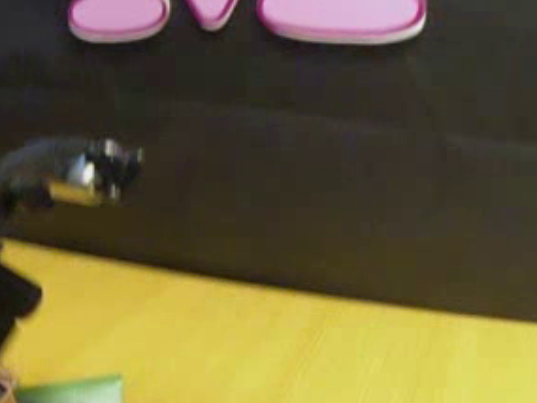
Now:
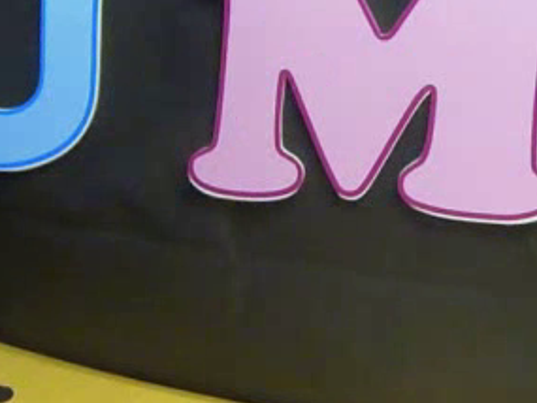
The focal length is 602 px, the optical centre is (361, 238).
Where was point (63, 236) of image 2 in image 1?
out of view
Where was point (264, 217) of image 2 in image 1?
[139, 58]
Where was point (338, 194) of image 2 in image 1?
[201, 25]
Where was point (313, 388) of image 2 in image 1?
[208, 248]
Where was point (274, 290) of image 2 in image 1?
[155, 138]
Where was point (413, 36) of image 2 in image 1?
out of view
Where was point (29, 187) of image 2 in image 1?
out of view
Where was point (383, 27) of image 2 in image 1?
out of view
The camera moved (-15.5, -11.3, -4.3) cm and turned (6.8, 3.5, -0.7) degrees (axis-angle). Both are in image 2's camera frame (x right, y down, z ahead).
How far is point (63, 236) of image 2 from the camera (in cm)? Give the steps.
Match in image 1: out of view, so can't triangulate
Depth: about 64.3 cm
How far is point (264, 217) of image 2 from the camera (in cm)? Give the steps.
Match in image 1: (139, 58)
Lens distortion: too large to triangulate
Depth: about 59.4 cm
